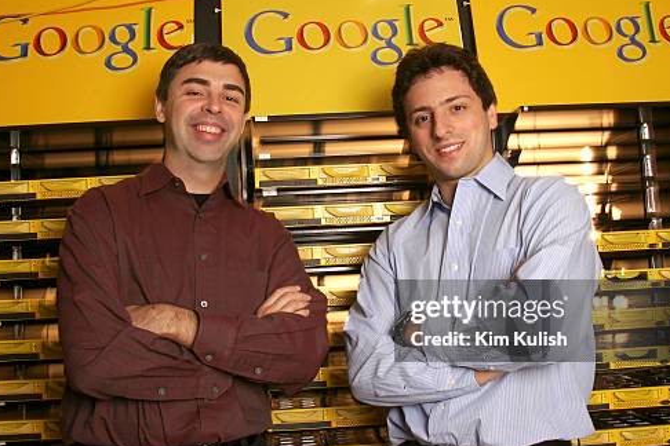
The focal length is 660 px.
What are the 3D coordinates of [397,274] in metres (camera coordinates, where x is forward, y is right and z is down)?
(1.97, 0.19, 0.16)

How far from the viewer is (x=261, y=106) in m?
2.63

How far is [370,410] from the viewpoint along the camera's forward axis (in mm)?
2381

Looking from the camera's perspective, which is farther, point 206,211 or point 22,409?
point 22,409

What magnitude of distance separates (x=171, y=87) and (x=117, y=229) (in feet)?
1.67

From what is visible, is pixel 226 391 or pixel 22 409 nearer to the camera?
pixel 226 391

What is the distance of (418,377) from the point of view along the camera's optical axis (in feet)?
5.51

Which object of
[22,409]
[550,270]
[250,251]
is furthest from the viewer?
[22,409]

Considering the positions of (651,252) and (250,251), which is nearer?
(250,251)

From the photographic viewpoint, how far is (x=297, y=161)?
2.61m

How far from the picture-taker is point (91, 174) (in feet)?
8.46

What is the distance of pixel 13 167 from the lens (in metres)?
2.50

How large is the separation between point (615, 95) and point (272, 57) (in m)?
1.42

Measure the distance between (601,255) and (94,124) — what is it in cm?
202

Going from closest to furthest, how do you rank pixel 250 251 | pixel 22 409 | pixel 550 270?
pixel 550 270
pixel 250 251
pixel 22 409

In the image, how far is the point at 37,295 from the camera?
2.51 meters

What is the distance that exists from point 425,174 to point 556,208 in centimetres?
84

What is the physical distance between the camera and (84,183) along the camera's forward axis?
2392mm

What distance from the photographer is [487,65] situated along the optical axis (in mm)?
2734

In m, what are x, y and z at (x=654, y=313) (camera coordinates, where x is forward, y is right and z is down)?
(2.50, 1.20, 0.34)

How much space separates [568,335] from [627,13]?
184 centimetres

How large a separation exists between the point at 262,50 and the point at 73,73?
0.78 metres

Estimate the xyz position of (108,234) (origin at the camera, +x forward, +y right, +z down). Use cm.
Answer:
(178, -62, 3)
